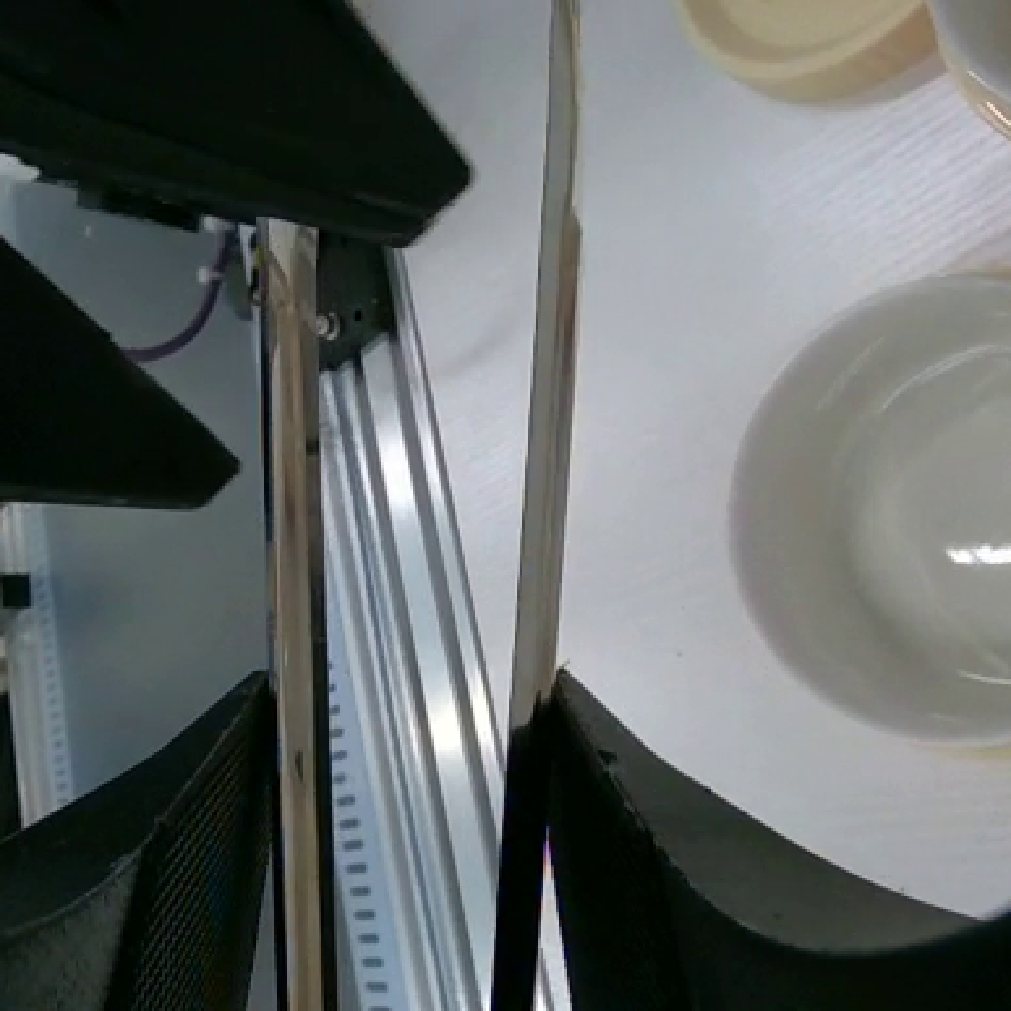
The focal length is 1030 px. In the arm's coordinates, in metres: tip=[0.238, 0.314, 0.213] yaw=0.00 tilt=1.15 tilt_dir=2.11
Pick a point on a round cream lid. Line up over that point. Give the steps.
Round cream lid: at (803, 3)
Going straight down, the gripper lands at: (937, 639)
Gap right in the image ≈ -0.036 m
Gap up in the image ≈ 0.188 m
Image right, in the arm's axes = (cos(yaw), sin(yaw)) = (cos(0.00), sin(0.00)) = (1.000, 0.000)
Image up, in the arm's axes = (-sin(yaw), cos(yaw)) = (0.000, 1.000)
Move = gap right × image right + gap up × image up = -0.036 × (1.000, 0.000) + 0.188 × (0.000, 1.000) = (-0.036, 0.188) m
New position = tip + move = (0.238, 0.314) + (-0.036, 0.188) = (0.202, 0.502) m
Distance to move = √((-0.036)² + 0.188²) = 0.191 m
Lined up already (within 0.02 m)? 0.191 ≥ 0.02, so no
